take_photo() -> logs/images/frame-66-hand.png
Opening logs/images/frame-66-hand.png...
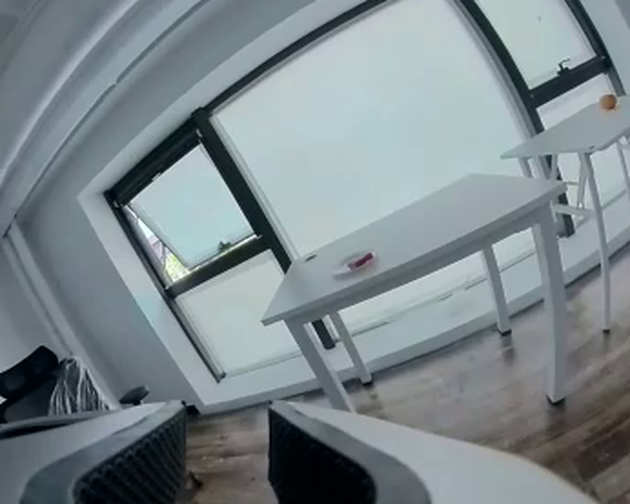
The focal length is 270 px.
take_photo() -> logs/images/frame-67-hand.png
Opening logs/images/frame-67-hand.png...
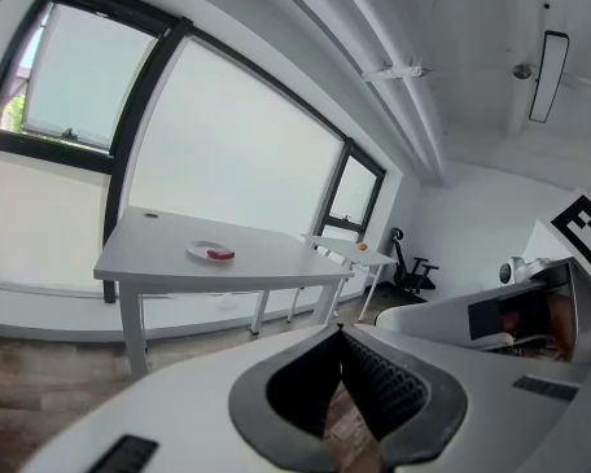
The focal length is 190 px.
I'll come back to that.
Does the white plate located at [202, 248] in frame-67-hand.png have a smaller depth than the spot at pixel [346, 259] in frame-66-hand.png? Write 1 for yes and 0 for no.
1
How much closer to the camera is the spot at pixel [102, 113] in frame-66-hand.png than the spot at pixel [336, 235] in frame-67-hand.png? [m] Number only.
1.16
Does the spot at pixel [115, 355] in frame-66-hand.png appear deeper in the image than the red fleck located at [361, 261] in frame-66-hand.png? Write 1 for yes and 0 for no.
1
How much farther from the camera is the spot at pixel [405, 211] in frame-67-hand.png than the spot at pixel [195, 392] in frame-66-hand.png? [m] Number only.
1.06
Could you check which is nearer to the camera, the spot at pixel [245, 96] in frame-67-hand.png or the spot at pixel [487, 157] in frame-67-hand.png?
spot at pixel [245, 96] in frame-67-hand.png
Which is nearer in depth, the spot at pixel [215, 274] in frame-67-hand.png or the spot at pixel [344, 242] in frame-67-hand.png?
spot at pixel [215, 274] in frame-67-hand.png
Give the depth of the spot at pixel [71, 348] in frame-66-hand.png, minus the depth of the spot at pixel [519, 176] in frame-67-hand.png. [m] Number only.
-0.34
